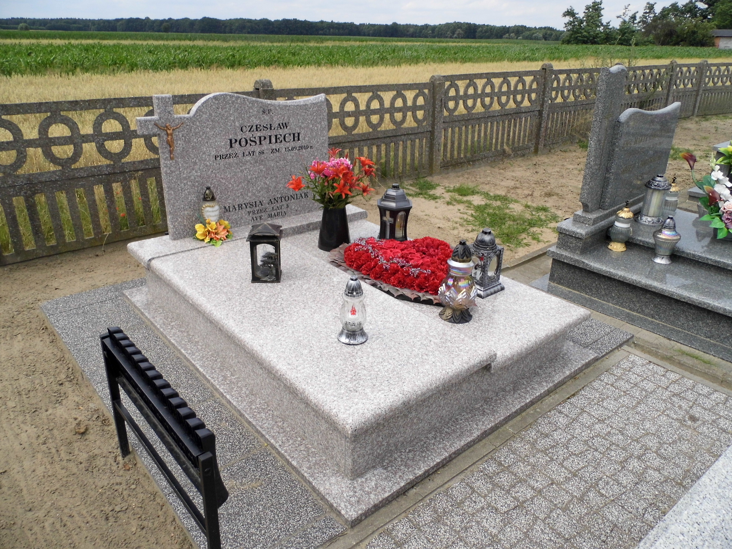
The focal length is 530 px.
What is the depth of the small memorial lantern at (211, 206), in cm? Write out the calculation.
Edge pixels: (210, 186), (210, 219)
Actual span ≈ 19.8 cm
Span in the image = 219 - 186 = 33 px
Depth = focal length * actual span / span in the image = 530 * 19.8 / 33 = 318.0 cm
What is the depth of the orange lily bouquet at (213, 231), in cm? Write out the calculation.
Edge pixels: (195, 234), (232, 234)
Actual span ≈ 22.5 cm
Span in the image = 232 - 195 = 37 px
Depth = focal length * actual span / span in the image = 530 * 22.5 / 37 = 322.3 cm
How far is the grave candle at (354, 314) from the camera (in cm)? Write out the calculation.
Edge pixels: (353, 274), (352, 344)
Actual span ≈ 28.4 cm
Span in the image = sqrt((353 - 352)^2 + (344 - 274)^2) = 70 px
Depth = focal length * actual span / span in the image = 530 * 28.4 / 70 = 215.0 cm
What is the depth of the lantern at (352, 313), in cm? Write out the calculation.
Edge pixels: (352, 275), (352, 344)
Actual span ≈ 28.3 cm
Span in the image = 344 - 275 = 69 px
Depth = focal length * actual span / span in the image = 530 * 28.3 / 69 = 217.4 cm
